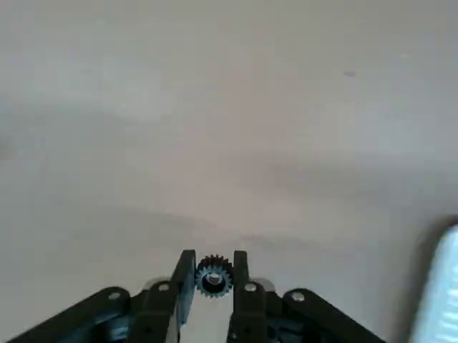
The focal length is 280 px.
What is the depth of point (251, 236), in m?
0.222
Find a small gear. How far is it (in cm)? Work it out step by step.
Position in the image: (213, 271)
Opposite edges: (213, 255), (213, 296)
Apparent size = 296 − 255 = 41 px
Real size ≈ 2.2 cm
Depth = focal length × real size ÷ apparent size = 280 × 2.2 ÷ 41 = 15.0 cm
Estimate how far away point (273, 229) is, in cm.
22.1
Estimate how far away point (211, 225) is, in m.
0.222
